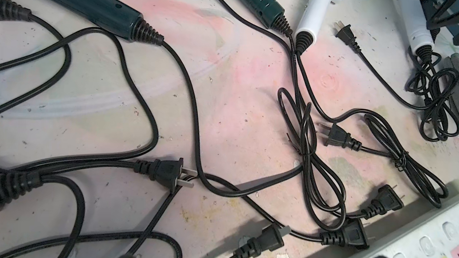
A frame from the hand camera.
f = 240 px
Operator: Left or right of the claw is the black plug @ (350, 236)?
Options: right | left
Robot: right
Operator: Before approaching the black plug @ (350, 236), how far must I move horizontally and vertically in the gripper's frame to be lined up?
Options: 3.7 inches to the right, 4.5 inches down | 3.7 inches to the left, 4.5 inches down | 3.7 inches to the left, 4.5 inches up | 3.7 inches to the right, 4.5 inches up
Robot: 3.7 inches to the right, 4.5 inches down
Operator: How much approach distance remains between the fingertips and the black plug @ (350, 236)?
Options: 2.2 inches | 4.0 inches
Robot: 4.0 inches
